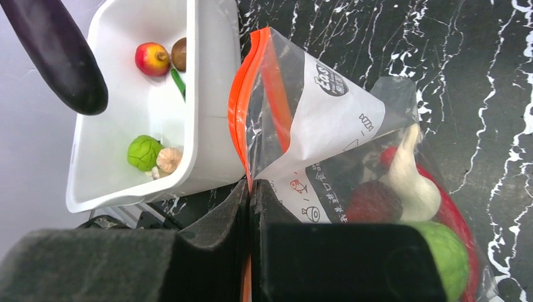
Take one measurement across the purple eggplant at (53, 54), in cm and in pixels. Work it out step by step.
Actual size ≈ 4.5 cm
Edges: (35, 65), (84, 37)
Size in the image = sqrt((84 - 35)^2 + (65 - 37)^2) = 56 px
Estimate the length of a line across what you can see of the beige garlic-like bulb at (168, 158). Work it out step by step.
Actual size ≈ 4.7 cm
Edges: (162, 171), (174, 147)
Size in the image = sqrt((174 - 162)^2 + (171 - 147)^2) = 27 px
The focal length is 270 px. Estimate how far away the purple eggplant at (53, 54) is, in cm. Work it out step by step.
Depth = focal length * actual size / size in the image = 270 * 4.5 / 56 = 21.7 cm
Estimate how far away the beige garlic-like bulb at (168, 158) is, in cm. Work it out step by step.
Depth = focal length * actual size / size in the image = 270 * 4.7 / 27 = 47.0 cm
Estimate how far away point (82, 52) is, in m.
0.23
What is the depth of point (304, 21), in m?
0.44
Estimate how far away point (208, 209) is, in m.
0.47
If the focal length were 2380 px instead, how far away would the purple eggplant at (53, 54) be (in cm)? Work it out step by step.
Depth = focal length * actual size / size in the image = 2380 * 4.5 / 56 = 191.2 cm
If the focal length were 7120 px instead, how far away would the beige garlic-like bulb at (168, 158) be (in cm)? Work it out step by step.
Depth = focal length * actual size / size in the image = 7120 * 4.7 / 27 = 1239.4 cm
